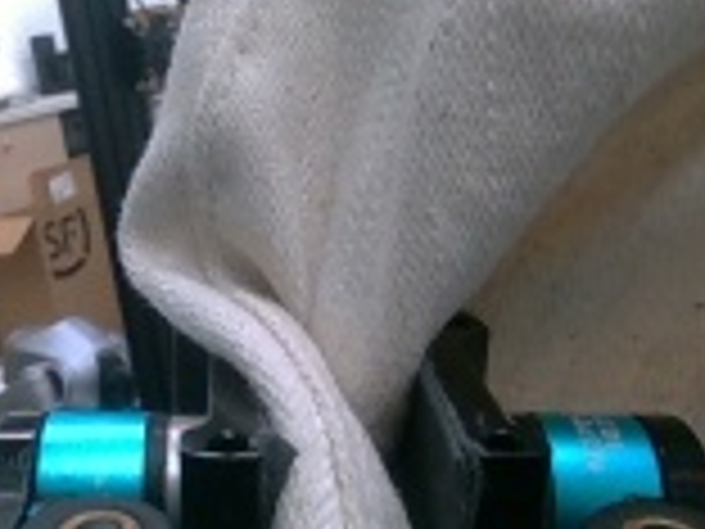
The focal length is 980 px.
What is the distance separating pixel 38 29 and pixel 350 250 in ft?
15.02

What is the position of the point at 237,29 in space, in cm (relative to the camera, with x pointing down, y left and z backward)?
(-2.4, 1.2, -10.2)

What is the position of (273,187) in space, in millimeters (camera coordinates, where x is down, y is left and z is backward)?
(-8, 9, -104)

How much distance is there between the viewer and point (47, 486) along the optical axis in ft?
0.27

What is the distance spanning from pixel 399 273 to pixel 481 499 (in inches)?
1.08

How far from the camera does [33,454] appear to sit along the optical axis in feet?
0.27

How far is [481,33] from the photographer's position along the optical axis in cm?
9.7

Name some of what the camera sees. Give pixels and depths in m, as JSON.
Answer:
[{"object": "cream cloth hat", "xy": [675, 174], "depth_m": 0.134}]

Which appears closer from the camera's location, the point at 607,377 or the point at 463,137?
the point at 463,137

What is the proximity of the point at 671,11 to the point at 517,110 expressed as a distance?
0.055 ft

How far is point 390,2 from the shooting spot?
0.10 m

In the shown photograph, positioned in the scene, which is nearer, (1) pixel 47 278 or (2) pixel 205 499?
(2) pixel 205 499

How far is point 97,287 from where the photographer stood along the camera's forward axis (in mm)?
3316

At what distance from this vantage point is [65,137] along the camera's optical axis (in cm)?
384.0

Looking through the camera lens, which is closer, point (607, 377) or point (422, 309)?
point (422, 309)

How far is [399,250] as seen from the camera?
0.335ft

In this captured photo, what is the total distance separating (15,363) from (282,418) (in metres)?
2.85

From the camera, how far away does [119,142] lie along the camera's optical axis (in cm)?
155.0
